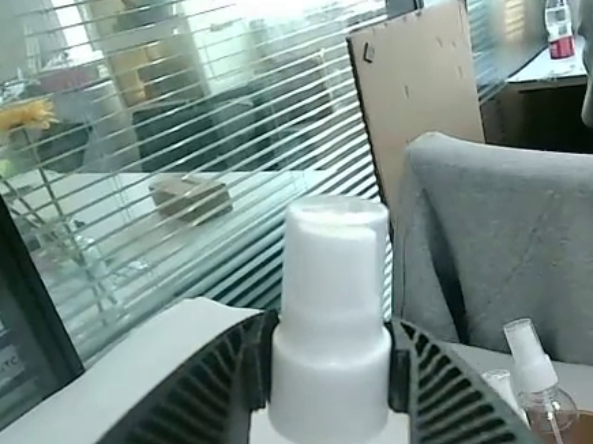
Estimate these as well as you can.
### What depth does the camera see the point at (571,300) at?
approximately 20.2 inches

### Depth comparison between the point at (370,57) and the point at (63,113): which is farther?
the point at (370,57)

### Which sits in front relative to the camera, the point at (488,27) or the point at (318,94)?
the point at (318,94)

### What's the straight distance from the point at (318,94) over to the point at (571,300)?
approximately 26.5 inches

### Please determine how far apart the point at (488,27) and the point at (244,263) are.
approximately 38.6 inches

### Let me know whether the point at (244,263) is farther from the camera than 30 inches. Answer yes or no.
yes

